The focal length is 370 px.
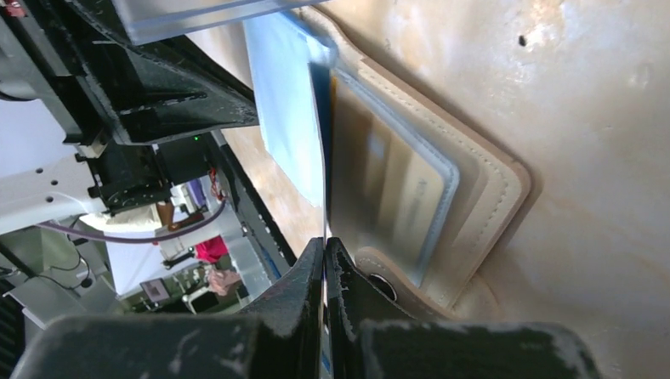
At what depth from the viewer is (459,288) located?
11.2cm

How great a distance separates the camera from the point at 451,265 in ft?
0.365

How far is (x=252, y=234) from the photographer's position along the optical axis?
44.9 cm

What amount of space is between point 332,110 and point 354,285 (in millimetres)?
70

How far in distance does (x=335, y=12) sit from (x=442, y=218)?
76 millimetres

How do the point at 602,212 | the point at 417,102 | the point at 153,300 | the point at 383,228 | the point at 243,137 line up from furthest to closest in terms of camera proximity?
the point at 153,300 → the point at 243,137 → the point at 383,228 → the point at 417,102 → the point at 602,212

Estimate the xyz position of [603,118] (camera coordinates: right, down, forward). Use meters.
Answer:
(0.045, -0.012, 0.061)

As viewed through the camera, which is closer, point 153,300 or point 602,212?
point 602,212

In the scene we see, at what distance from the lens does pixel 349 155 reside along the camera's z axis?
5.55 inches

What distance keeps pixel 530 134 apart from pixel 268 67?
12.3cm

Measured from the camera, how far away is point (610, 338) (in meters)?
0.075

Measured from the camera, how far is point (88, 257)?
0.867 meters

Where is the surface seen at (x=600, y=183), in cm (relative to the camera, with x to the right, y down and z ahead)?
(4.8, -0.1, 6.6)

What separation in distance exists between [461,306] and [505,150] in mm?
60

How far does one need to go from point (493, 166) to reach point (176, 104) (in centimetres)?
19.1

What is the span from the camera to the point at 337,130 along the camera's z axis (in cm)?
14.0

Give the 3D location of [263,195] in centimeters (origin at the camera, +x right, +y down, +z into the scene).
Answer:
(-6.6, 0.5, 33.9)

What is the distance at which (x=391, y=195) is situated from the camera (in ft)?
0.411

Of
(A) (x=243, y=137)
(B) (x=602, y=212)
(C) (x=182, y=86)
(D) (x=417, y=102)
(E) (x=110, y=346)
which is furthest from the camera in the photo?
(A) (x=243, y=137)

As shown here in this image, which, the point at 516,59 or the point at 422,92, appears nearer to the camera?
the point at 516,59

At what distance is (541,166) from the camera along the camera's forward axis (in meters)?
0.075

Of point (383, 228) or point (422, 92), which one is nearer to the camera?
point (422, 92)
